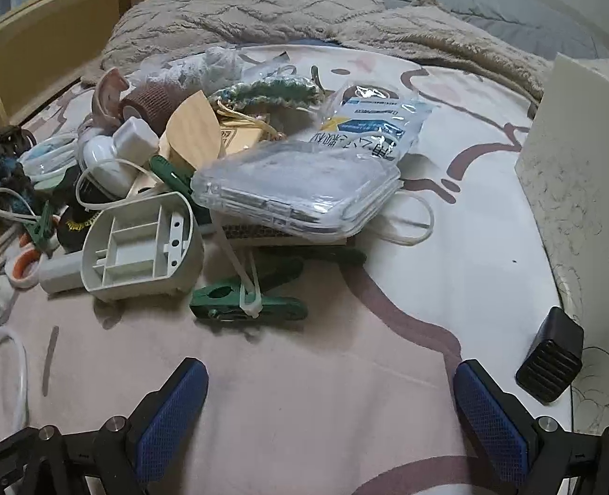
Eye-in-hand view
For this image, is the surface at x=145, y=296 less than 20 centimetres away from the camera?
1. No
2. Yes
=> 2
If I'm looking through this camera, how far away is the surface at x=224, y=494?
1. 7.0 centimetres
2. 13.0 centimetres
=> 1
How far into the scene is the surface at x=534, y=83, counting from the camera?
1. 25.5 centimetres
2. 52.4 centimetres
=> 1
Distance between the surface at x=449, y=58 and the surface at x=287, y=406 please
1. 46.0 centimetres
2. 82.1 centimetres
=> 1
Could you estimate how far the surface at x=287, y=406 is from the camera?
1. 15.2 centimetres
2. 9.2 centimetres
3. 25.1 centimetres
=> 2
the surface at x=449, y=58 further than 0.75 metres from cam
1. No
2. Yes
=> 1
